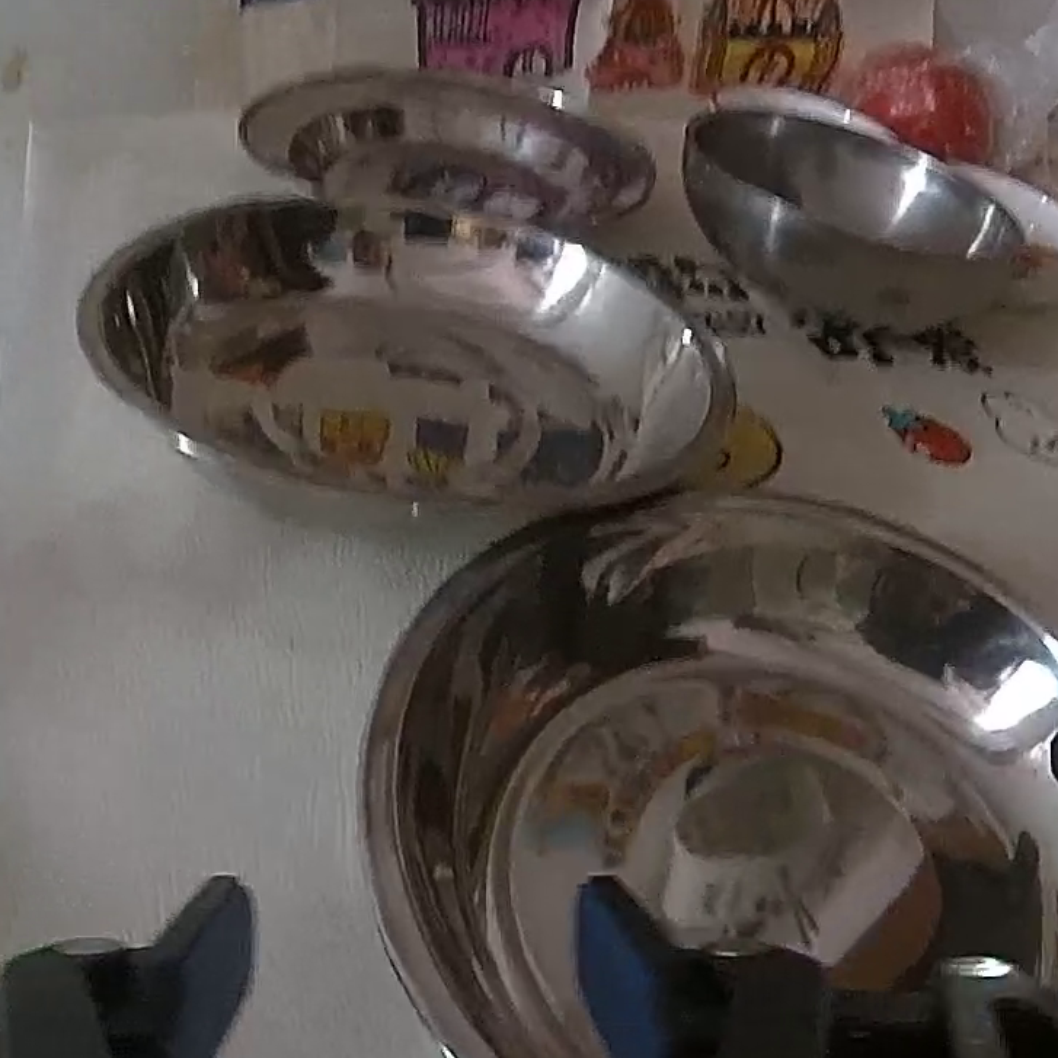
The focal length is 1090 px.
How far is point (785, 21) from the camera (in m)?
0.452
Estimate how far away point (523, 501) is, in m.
0.213
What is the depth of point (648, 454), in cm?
24.5
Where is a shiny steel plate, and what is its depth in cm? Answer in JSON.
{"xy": [405, 357], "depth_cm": 28.9}
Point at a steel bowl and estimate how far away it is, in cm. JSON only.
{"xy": [825, 192], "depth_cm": 35.6}
